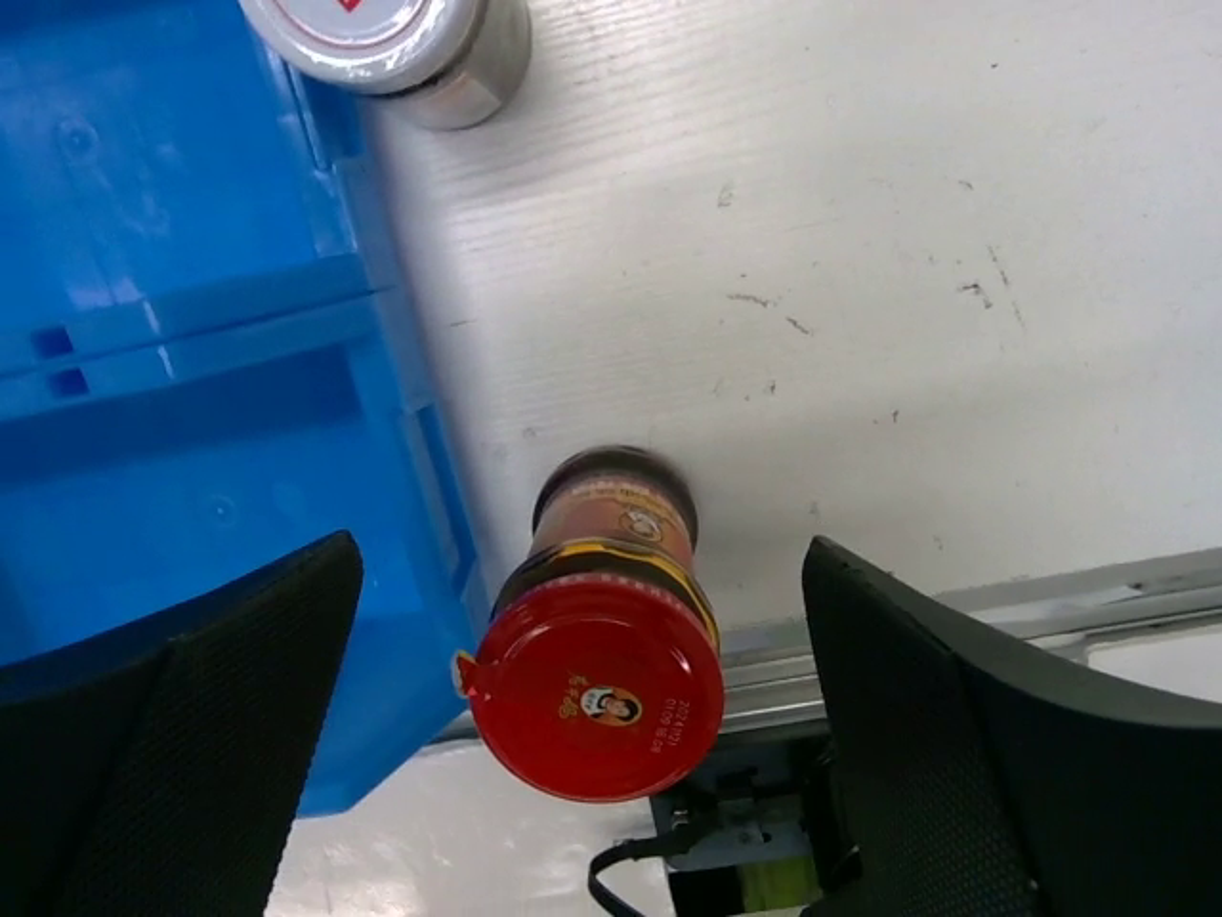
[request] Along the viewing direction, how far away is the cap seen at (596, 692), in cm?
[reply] around 18.6 centimeters
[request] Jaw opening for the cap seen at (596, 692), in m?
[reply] around 0.062 meters
